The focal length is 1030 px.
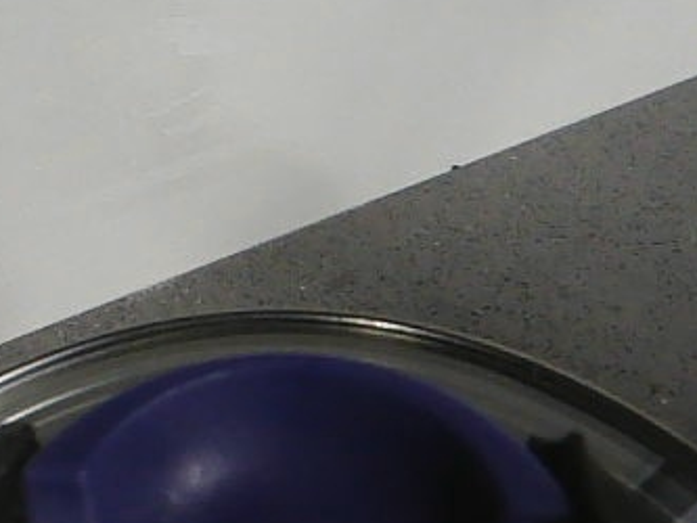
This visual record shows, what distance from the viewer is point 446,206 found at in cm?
47.6

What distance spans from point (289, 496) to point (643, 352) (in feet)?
1.08

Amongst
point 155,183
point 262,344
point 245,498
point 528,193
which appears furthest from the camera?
point 528,193

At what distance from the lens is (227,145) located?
0.41m

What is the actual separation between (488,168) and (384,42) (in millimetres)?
104

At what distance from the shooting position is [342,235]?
0.46m

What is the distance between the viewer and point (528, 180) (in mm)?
494

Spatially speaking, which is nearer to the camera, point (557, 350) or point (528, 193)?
point (557, 350)

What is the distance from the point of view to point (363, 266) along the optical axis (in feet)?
1.45

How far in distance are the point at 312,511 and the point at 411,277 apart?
0.34 metres

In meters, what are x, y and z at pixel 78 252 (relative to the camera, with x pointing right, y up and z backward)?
(-0.104, 0.004, -0.392)

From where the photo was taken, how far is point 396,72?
0.44 m

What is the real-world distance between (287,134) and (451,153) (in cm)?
10.1

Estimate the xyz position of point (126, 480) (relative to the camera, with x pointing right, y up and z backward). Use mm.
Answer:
(-22, -21, -100)

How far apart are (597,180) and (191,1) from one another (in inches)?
8.99

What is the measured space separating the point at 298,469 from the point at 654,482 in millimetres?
34

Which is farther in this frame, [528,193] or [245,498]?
[528,193]

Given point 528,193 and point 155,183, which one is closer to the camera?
point 155,183

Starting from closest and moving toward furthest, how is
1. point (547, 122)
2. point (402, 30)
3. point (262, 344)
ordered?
point (262, 344), point (402, 30), point (547, 122)

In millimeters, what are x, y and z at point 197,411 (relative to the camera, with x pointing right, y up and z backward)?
(-15, -15, -105)

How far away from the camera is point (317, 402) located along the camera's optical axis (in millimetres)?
107

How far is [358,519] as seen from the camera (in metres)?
0.10

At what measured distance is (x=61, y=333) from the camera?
0.40 metres
